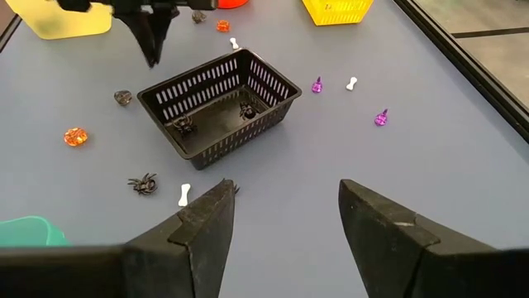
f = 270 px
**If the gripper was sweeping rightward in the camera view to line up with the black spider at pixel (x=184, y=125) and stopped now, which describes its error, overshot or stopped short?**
overshot

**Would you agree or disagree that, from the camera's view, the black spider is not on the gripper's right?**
agree

